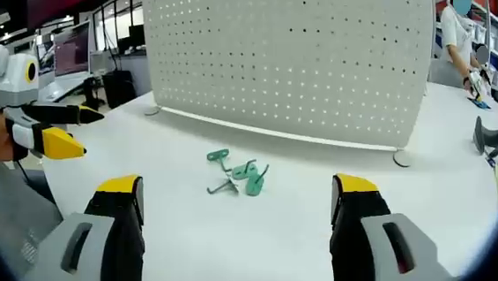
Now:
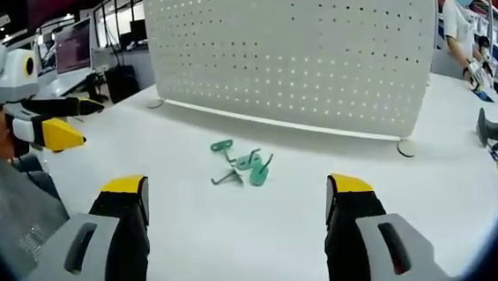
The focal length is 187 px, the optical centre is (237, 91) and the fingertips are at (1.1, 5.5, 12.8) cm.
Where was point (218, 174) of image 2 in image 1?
[214, 183]
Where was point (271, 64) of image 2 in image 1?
[268, 74]
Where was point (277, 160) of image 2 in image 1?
[272, 171]
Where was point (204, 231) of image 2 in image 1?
[199, 238]
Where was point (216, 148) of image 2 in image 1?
[212, 158]
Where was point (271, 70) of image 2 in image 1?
[269, 81]
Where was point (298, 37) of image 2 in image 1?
[296, 48]
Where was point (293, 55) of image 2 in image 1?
[290, 66]
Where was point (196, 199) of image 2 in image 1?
[192, 206]
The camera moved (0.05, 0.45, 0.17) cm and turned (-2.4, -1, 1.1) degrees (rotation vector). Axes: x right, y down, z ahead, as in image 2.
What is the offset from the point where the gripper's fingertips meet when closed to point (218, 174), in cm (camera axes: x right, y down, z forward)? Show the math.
Match in image 1: (214, 183)
Lens distortion: small
Corrected for the turn = (214, 183) rotated by (2.4, 1, -1.1) degrees = (219, 174)
Disparity in x = 219 - 218 = 1 px, too small to triangulate
Depth by eye: about 28.6 cm
Right of the camera: about -3.2 cm
Down from the camera: about 13.7 cm
From the fingertips = (right, down, depth) - fingertips = (-3.2, 13.7, 28.6) - (1.1, 5.5, 12.8) = (-4.3, 8.2, 15.8) cm
Between the fingers? no
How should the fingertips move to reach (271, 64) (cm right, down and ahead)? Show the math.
Match in image 1: (268, 74)
Lens distortion: small
Corrected for the turn = (268, 74) rotated by (2.4, 1, -1.1) degrees = (271, 65)
Disparity in y = 65 - 64 = 1 px, too small to triangulate
Depth by eye: about 36.7 cm
Right of the camera: about 6.7 cm
Down from the camera: about -5.5 cm
From the fingertips = (right, down, depth) - fingertips = (6.7, -5.5, 36.7) - (1.1, 5.5, 12.8) = (5.6, -11.0, 23.9) cm
Between the fingers? no
